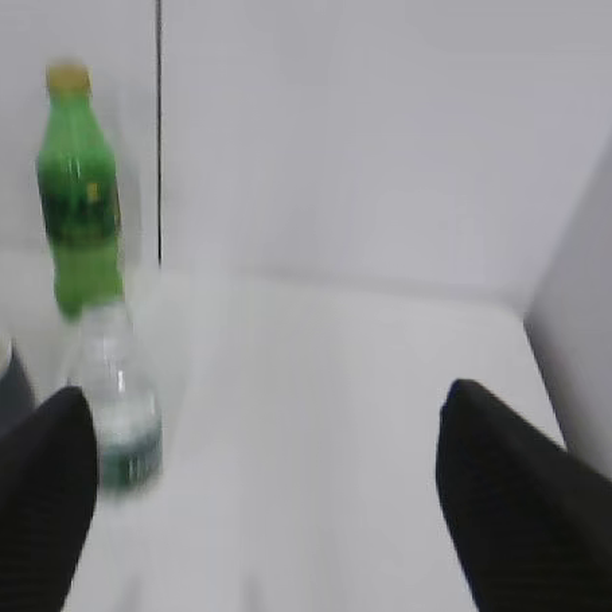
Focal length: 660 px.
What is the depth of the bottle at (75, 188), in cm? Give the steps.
Real span: about 5.5 cm
Endpoints: (40, 193), (115, 184)
Span in pixels = sqrt((115 - 40)^2 + (193 - 184)^2) = 76 px
Distance from the camera = focal length * real span / span in pixels = 660 * 5.5 / 76 = 47.8 cm
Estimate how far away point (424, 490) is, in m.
0.460
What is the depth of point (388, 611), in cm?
39.4
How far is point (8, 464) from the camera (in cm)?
9.0
